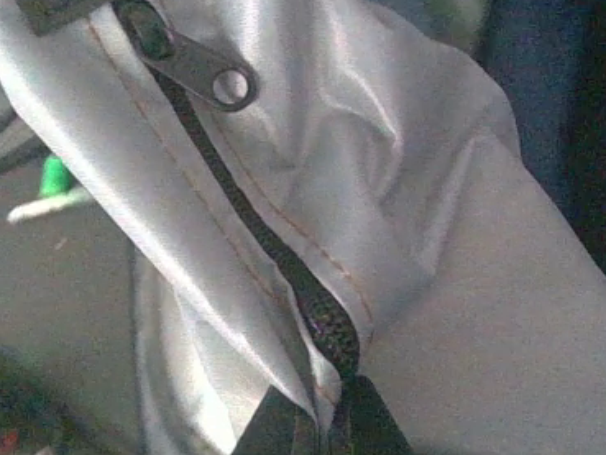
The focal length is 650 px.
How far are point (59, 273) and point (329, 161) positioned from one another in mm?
500

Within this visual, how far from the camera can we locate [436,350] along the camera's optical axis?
0.12 metres

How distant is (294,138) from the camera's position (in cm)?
10.2

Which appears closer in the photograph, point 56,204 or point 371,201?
point 371,201

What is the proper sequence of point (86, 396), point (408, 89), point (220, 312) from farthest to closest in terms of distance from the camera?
point (86, 396) > point (408, 89) > point (220, 312)

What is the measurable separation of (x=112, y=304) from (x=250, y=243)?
43.0 centimetres

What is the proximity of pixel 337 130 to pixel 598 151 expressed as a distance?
219 millimetres

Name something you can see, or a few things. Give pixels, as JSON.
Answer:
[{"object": "pouch", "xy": [478, 278]}]

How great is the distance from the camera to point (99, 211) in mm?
527

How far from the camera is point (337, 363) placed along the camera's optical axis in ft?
0.28

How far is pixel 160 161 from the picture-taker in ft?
0.30

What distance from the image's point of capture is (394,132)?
106mm

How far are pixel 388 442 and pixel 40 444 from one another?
1.724 feet

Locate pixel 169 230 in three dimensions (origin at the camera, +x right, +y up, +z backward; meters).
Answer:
(-0.018, 0.000, -0.089)

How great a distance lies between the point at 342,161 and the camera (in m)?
0.10

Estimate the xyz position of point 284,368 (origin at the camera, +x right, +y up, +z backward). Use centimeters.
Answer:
(-0.2, -1.8, -8.4)

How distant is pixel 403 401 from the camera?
114mm

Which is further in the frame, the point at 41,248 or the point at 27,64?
the point at 41,248
